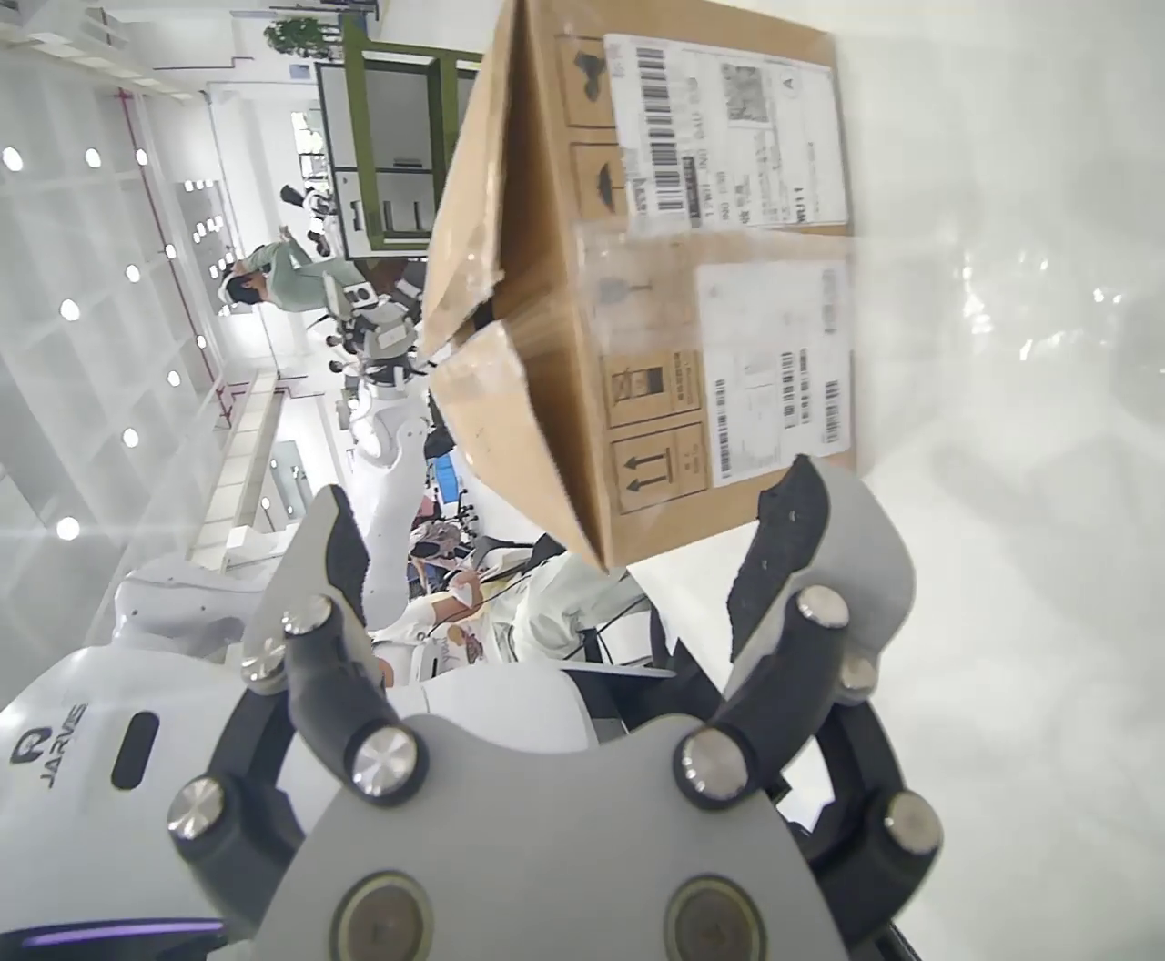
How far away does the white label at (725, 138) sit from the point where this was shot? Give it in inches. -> Around 7.2 inches.
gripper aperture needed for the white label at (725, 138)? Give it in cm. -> About 7.8 centimeters across.
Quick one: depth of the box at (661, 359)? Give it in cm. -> It's 18.7 centimeters away.
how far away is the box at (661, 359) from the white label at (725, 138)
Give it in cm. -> It comes to 10.3 centimeters.
